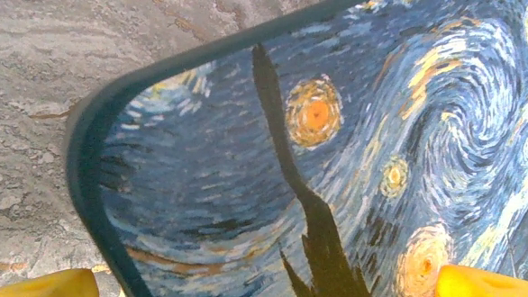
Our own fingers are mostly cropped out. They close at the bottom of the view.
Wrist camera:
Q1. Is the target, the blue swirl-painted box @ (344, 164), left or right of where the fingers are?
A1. right

